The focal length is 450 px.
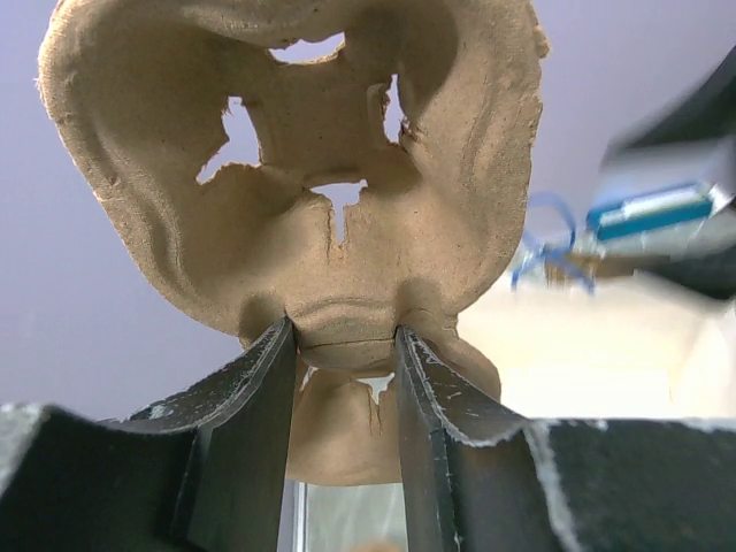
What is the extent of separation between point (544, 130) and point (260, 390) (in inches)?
27.80

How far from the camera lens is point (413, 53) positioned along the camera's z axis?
0.352ft

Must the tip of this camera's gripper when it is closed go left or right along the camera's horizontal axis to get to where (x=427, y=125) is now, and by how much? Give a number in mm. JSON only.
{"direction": "right", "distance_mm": 21}

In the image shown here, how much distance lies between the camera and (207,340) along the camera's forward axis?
0.567 meters

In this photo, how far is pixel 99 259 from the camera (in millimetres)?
432

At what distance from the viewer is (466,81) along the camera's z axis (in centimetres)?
9.8

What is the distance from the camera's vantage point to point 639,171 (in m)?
0.752

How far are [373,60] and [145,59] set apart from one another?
0.053 meters

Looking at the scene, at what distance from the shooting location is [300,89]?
0.121 m

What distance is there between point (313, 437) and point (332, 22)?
13.8 centimetres

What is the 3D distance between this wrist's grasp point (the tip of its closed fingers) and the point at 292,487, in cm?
61.3

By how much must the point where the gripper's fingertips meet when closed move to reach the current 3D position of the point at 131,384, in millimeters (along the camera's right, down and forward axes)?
(-218, 83, 278)

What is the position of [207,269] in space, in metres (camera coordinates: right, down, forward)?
(-0.047, -0.003, 0.133)

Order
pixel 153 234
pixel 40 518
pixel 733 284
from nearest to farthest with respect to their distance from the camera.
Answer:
pixel 40 518 → pixel 153 234 → pixel 733 284

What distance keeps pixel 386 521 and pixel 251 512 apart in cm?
59.3

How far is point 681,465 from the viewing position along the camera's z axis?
3.2 cm

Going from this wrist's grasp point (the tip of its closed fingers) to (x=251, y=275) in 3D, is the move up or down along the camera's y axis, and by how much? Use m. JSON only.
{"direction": "up", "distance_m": 0.019}

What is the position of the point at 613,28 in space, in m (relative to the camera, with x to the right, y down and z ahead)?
(0.321, -0.326, 0.579)

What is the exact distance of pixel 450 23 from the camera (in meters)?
0.092

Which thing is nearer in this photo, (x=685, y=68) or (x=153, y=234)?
(x=153, y=234)

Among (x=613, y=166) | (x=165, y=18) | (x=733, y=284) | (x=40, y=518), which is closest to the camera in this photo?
(x=40, y=518)

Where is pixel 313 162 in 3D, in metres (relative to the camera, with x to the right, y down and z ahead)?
(-0.016, -0.035, 0.135)

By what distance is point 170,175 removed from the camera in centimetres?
11.6

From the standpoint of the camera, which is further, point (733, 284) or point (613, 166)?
point (613, 166)

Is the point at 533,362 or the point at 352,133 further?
the point at 533,362

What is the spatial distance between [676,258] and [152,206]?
0.998 ft

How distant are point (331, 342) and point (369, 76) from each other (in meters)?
0.077
